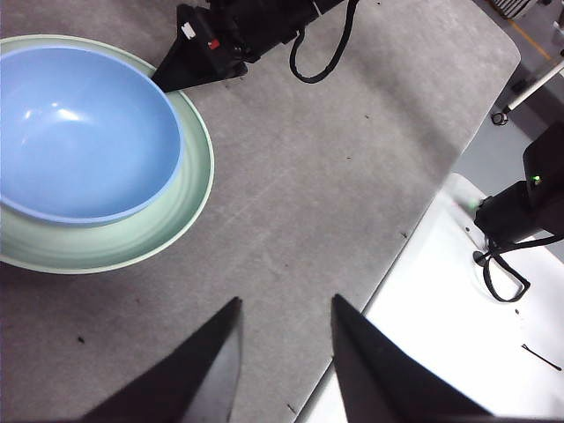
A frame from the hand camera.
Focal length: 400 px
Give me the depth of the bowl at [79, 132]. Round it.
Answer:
31 cm
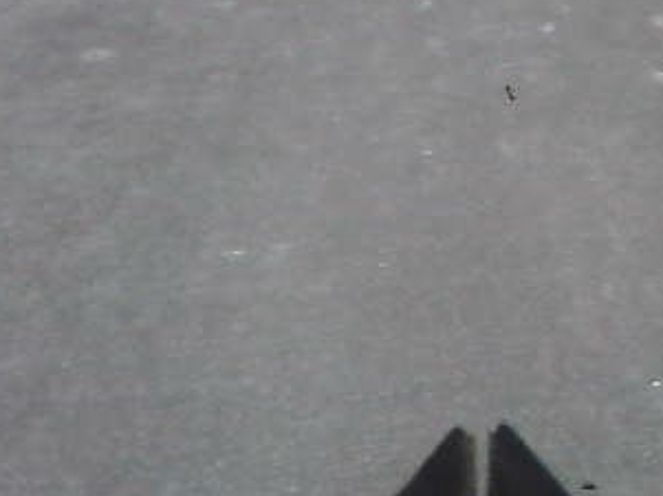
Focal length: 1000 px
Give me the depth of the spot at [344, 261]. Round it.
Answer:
36 cm
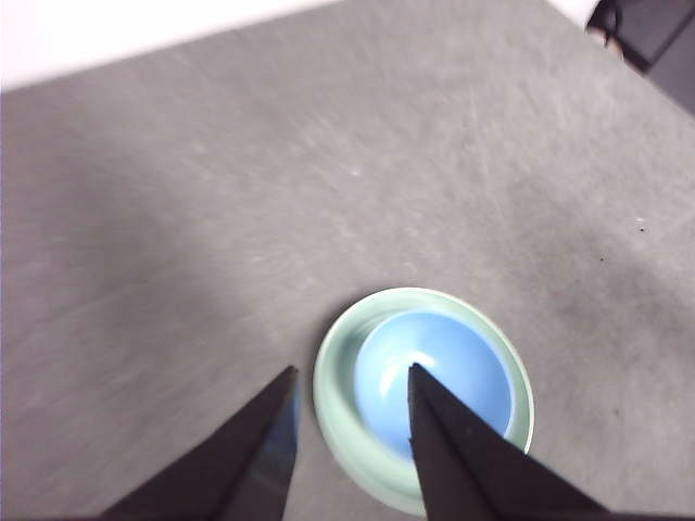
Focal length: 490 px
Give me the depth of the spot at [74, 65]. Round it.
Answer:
56 cm
